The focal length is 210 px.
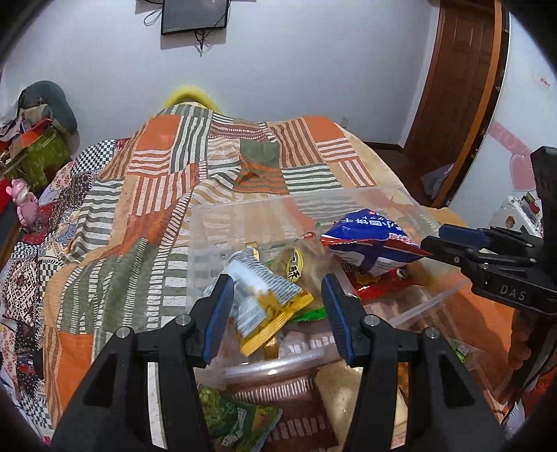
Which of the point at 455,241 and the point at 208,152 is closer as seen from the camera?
the point at 455,241

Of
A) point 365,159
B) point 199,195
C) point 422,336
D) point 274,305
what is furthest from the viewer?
point 365,159

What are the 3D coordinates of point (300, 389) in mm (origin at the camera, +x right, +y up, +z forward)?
(17, -133, 136)

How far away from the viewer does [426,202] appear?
4.686ft

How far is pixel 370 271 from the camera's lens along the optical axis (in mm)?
174

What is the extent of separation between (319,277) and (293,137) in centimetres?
53.0

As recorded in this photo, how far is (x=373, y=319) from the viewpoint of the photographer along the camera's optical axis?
0.073 meters

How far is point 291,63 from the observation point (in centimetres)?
115.9

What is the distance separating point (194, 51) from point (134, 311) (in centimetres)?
140.8

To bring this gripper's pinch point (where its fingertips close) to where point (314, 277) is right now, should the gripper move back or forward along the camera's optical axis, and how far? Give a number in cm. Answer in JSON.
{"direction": "forward", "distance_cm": 3.8}

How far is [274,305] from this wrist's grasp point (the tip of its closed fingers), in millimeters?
23

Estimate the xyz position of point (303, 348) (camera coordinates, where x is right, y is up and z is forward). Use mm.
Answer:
(22, -108, 166)

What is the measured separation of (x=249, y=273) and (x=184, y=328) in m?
0.079

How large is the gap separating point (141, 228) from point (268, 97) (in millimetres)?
1331

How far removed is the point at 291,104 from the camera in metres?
1.410

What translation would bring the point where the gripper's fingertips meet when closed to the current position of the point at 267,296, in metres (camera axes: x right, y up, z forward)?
(-0.008, -0.014, 0.009)

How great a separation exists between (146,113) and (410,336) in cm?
157.4

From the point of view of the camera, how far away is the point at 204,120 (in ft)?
1.973

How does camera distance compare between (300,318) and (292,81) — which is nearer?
(300,318)

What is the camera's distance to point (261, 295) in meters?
0.138

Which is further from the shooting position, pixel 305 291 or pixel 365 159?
pixel 365 159

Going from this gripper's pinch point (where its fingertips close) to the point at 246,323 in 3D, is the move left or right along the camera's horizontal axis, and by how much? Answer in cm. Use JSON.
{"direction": "left", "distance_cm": 2.1}

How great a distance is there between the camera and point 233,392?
0.135 m

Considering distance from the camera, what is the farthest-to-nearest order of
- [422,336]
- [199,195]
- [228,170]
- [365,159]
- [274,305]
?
[365,159] → [228,170] → [199,195] → [274,305] → [422,336]

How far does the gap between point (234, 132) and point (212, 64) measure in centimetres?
85.5

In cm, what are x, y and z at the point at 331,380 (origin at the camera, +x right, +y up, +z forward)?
(3.6, -10.6, 11.5)

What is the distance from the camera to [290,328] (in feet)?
0.588
